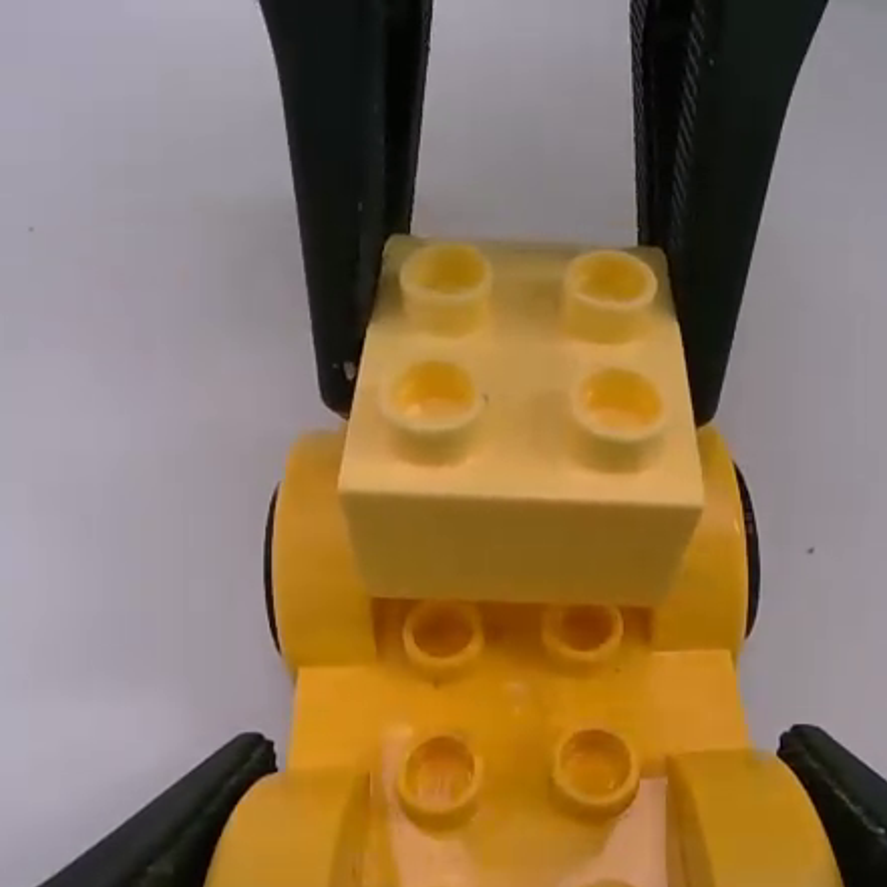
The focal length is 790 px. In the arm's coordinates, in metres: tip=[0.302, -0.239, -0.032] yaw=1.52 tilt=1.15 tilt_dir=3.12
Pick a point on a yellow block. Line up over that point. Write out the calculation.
Yellow block: pixel (521, 461)
Going straight down, the gripper lands at: (532, 775)
Gap right in the image ≈ 0.002 m
Gap up in the image ≈ 0.013 m
Image right, in the arm's axes = (cos(yaw), sin(yaw)) = (cos(1.52), sin(1.52)) = (0.051, 0.999)
Image up, in the arm's axes = (-sin(yaw), cos(yaw)) = (-0.999, 0.051)
Move = gap right * image right + gap up * image up = 0.002 * (0.051, 0.999) + 0.013 * (-0.999, 0.051) = (-0.013, 0.003) m
New position = tip + move = (0.302, -0.239) + (-0.013, 0.003) = (0.289, -0.236) m
Length of the move = sqrt((-0.013)^2 + 0.003^2) = 0.013 m
Already lined up (within 0.02 m)? 0.013 < 0.02, so yes
